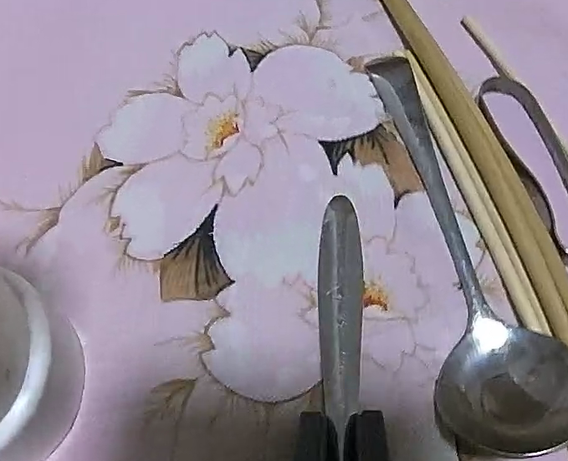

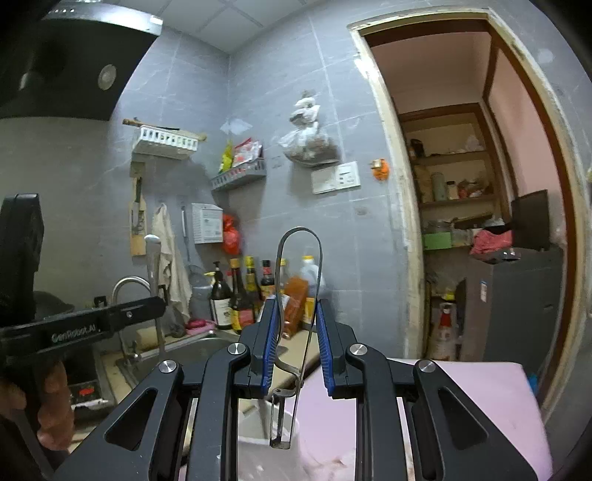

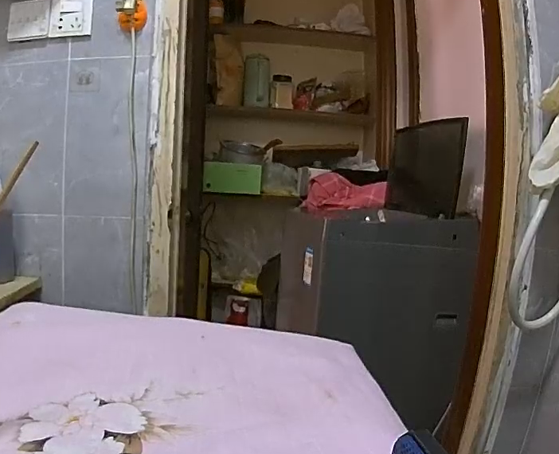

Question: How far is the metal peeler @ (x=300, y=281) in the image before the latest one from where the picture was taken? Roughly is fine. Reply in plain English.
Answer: Close to 29 inches.

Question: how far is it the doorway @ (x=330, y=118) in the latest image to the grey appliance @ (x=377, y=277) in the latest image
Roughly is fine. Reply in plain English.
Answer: That's roughly 42 inches.

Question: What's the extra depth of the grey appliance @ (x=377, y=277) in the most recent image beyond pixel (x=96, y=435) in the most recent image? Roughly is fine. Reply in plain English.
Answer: Estimated 37 inches.

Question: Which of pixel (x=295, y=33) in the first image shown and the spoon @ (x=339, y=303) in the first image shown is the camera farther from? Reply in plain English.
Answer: pixel (x=295, y=33) in the first image shown

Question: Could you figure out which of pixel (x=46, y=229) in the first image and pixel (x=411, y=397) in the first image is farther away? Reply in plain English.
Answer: Farther: pixel (x=46, y=229) in the first image

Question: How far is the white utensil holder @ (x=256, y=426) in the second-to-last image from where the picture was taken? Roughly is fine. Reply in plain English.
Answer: It's 8 inches away.

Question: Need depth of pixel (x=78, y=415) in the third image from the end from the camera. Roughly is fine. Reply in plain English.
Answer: 5 inches or so.

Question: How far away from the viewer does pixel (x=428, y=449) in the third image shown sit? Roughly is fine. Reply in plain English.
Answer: Roughly 4 inches.

